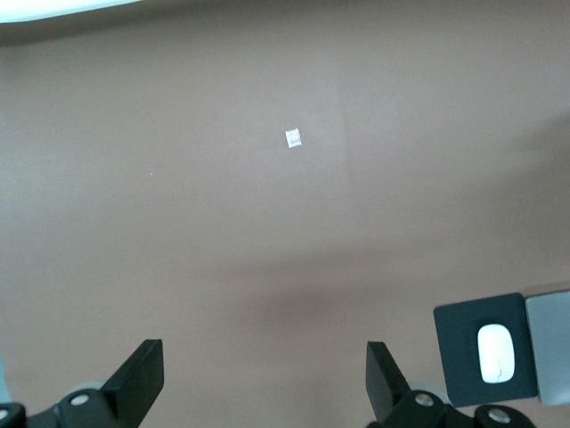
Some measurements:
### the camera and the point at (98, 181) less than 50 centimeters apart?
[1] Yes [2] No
[2]

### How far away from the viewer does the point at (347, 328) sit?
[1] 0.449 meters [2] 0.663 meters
[2]

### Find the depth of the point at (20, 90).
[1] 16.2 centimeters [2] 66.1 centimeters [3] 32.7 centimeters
[2]

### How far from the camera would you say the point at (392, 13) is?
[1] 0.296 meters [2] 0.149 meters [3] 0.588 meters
[3]

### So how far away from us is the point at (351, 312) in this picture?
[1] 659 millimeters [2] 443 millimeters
[1]

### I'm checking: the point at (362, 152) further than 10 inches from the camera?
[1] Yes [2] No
[1]

